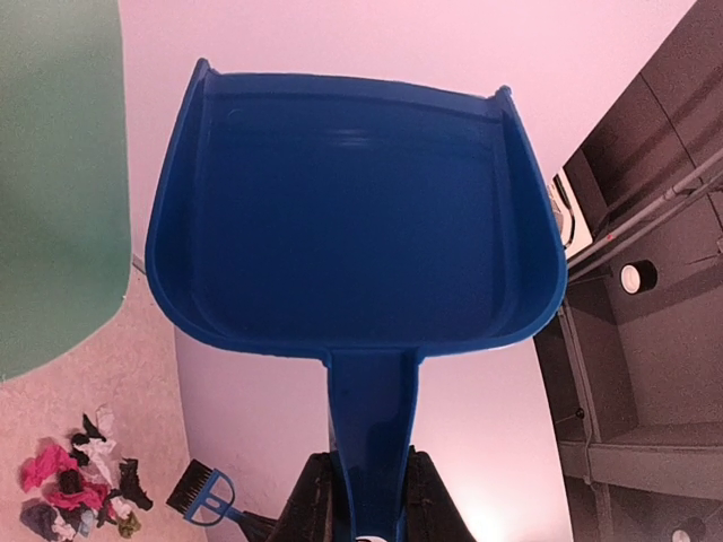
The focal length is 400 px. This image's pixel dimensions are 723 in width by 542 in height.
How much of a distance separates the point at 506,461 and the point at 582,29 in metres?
0.991

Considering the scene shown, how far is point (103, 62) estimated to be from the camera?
0.181m

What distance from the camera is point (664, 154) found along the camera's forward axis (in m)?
2.078

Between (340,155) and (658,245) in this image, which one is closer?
(340,155)

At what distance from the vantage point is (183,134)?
10.9 centimetres

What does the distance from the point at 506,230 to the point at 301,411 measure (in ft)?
2.951

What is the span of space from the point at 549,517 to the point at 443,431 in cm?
43.6

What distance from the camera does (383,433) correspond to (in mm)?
80

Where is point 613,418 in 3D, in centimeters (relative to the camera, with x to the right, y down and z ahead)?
(205.1, 119.6, 266.2)

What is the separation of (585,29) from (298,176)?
53.3 cm

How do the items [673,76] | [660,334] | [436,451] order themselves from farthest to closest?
1. [660,334]
2. [673,76]
3. [436,451]

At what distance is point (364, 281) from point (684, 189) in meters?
2.140

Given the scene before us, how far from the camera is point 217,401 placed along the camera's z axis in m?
0.921

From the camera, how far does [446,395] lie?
980mm

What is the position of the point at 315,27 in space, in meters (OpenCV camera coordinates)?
(-0.050, -0.259, 0.368)

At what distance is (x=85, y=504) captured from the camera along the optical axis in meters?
0.344

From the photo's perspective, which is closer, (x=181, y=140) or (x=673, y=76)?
(x=181, y=140)

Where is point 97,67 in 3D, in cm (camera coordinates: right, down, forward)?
(-15.9, -12.3, 18.0)

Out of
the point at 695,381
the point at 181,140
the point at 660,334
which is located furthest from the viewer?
the point at 660,334

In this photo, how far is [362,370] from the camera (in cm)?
8.2

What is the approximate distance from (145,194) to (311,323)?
58.0cm

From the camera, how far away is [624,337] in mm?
2821

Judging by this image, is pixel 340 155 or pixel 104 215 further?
pixel 104 215
